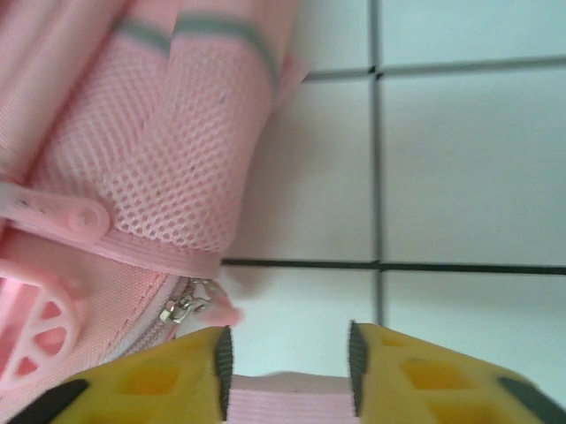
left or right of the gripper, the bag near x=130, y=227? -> That's left.
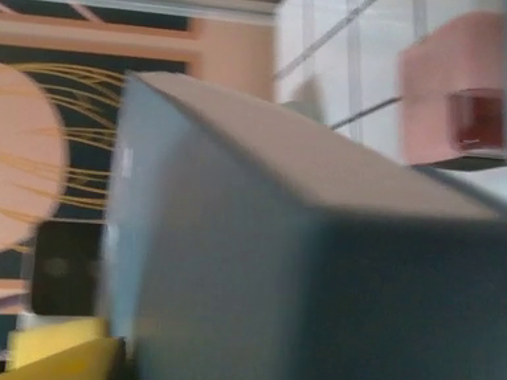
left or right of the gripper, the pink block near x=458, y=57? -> That's right.
